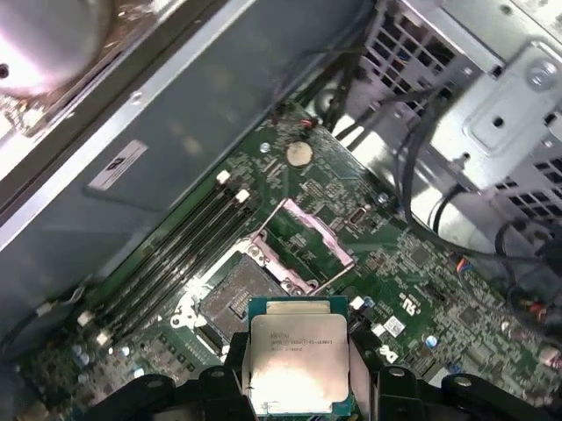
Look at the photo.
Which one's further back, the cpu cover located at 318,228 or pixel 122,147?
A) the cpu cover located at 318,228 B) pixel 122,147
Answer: A
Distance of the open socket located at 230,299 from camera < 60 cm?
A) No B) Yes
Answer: B
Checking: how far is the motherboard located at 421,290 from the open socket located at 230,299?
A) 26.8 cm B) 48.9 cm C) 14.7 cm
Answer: C
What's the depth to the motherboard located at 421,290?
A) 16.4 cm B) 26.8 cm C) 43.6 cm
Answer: B
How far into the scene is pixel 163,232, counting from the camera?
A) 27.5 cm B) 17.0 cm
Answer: A
